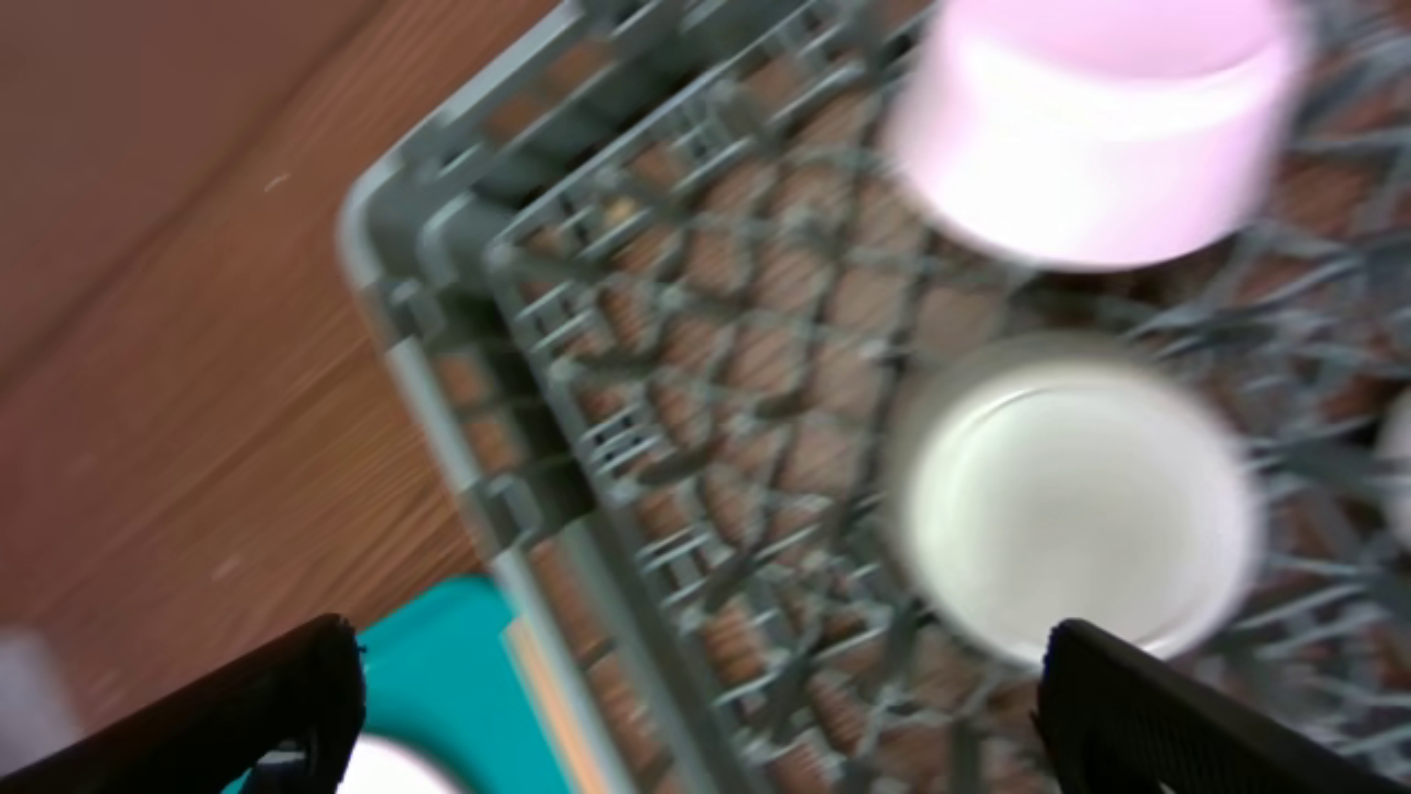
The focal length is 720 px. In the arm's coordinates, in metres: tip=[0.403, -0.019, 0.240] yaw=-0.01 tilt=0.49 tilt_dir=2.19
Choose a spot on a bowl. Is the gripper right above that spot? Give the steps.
Bowl: at (1081, 497)
Spot straight below the gripper: (860, 456)
Gap right in the picture ≈ 0.073 m
Gap up in the picture ≈ 0.001 m
Picture right, in the arm's axes = (cos(yaw), sin(yaw)) = (cos(-0.01), sin(-0.01)) = (1.000, -0.010)
Picture up, in the arm's axes = (-sin(yaw), cos(yaw)) = (0.010, 1.000)
Move = gap right × picture right + gap up × picture up = 0.073 × (1.000, -0.010) + 0.001 × (0.010, 1.000) = (0.073, 0.000) m
Target = tip + move = (0.403, -0.019) + (0.073, 0.000) = (0.476, -0.019) m
Distance to move = √(0.073² + 0.000²) = 0.073 m
Lined up (within 0.02 m)? 0.073 ≥ 0.02, so no
